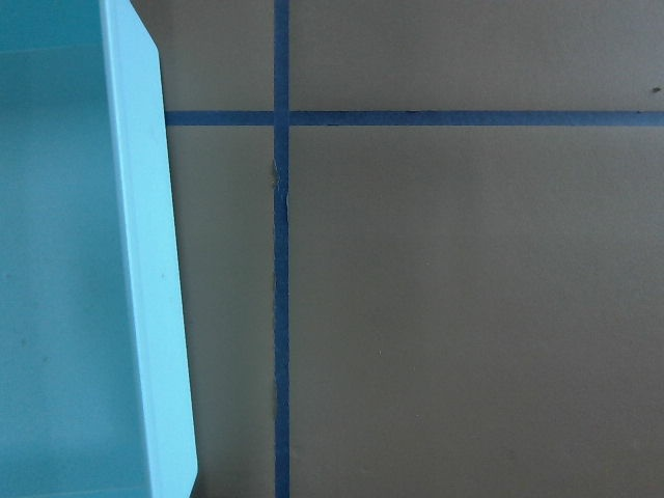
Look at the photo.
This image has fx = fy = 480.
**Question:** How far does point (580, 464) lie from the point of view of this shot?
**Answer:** 339 mm

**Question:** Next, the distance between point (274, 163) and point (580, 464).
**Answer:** 302 mm

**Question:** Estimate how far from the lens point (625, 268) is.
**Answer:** 337 mm

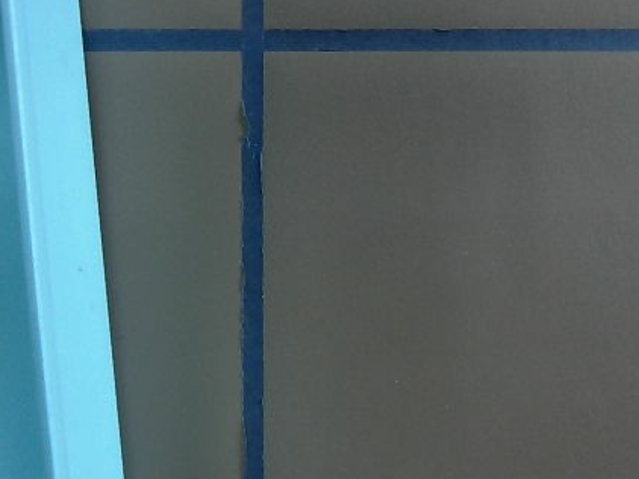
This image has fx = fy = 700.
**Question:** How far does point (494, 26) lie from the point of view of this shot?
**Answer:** 331 mm

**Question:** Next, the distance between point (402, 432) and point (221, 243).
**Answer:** 125 mm

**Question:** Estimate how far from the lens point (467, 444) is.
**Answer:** 337 mm

